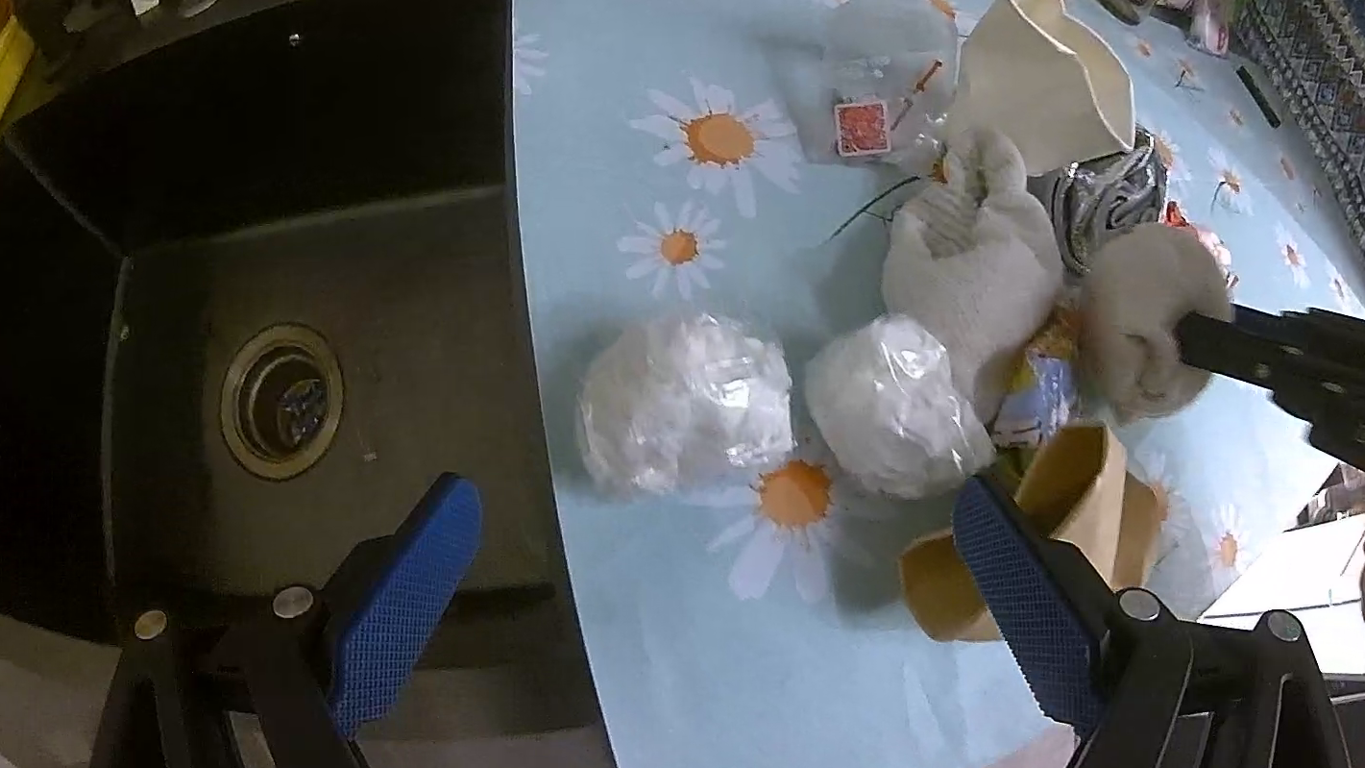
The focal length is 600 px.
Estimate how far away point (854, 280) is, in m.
0.213
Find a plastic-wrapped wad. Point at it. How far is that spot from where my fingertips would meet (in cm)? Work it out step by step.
Where the fingertips would meet: pixel (720, 470), depth ≈ 13.1 cm
Plastic-wrapped wad: pixel (685, 406), depth ≈ 13.8 cm
Ahead = object depth − fingertip depth = 13.8 − 13.1 = 0.7 cm
Right of the fingertips ≈ -0.8 cm
Down from the fingertips ≈ -1.3 cm
Straight-line distance = √(ahead² + right² + down²) = √(0.7² + (-0.8)² + (-1.3)²) = 1.7 cm
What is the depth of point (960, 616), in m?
0.140
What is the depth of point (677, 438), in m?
0.140
